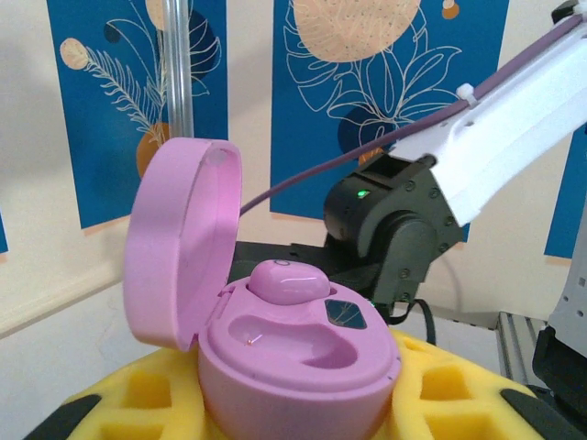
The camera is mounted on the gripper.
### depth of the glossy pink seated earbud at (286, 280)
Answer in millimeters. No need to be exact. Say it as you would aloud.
eighty-three millimetres

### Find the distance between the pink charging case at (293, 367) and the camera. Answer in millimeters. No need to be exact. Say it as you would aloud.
fifty-eight millimetres

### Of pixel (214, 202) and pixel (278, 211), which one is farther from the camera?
pixel (278, 211)

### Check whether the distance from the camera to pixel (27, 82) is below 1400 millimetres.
yes

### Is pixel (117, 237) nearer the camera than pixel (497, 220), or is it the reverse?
pixel (497, 220)

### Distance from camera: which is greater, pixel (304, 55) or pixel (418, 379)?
pixel (304, 55)

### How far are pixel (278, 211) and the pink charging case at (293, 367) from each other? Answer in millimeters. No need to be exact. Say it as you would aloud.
seven hundred seventy-two millimetres

